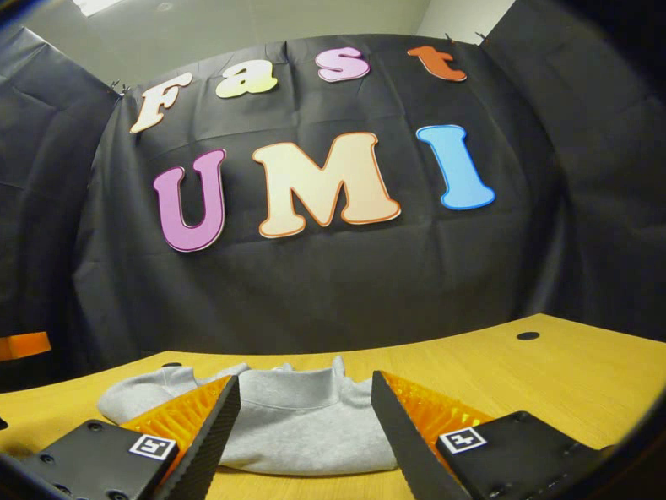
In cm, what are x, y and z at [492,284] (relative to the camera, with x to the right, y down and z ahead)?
(44.5, 10.3, 65.2)

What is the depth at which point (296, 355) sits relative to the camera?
2.083ft

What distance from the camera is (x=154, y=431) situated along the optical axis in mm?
62

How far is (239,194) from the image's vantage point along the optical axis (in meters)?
0.700

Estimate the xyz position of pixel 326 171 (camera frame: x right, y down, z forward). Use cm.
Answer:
(-1.5, -23.6, 69.7)

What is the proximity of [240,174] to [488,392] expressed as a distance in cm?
80.6

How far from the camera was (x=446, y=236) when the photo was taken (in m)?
0.671

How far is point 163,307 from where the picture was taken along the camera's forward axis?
27.02 inches

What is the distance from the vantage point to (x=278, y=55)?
75.8 cm

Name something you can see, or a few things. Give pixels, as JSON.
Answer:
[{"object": "yellow wooden table", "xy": [565, 376]}, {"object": "grey fleece zip-neck garment", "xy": [295, 425]}]

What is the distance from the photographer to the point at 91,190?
0.666m

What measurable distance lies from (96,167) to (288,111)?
29.78 inches

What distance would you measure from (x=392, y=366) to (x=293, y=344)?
28.1 centimetres

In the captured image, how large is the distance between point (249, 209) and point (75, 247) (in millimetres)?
691

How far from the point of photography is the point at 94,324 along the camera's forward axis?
0.626 meters
